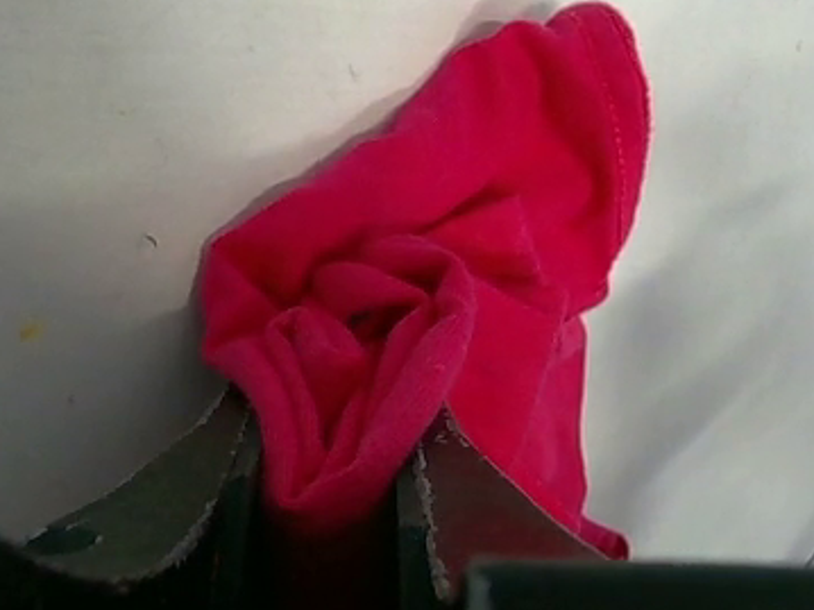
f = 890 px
the red fabric at (445, 259) observed depth (centimetres)	15
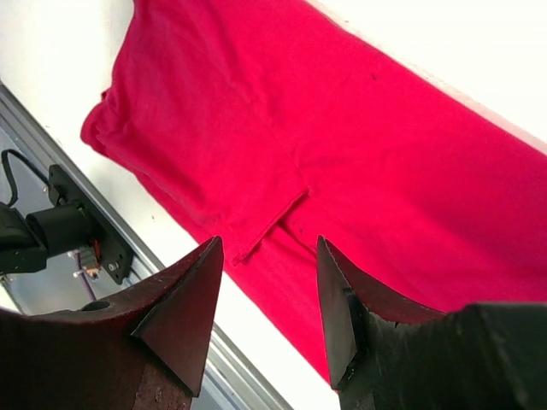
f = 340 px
the red t-shirt at (342, 145) observed depth (centimetres)	22
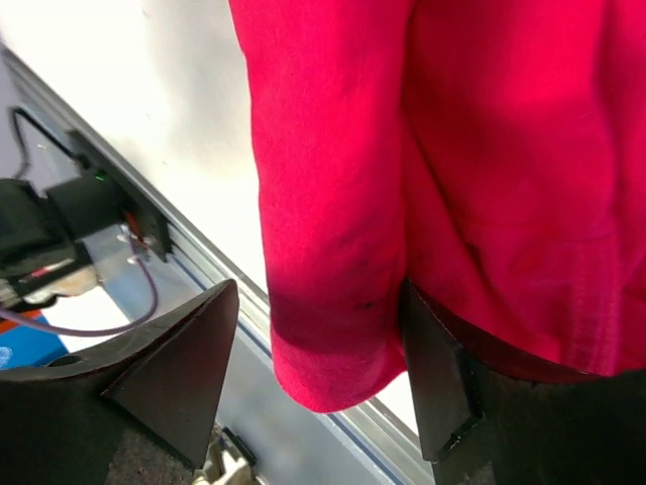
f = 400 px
the red shirt at (424, 152) observed depth (centimetres)	14
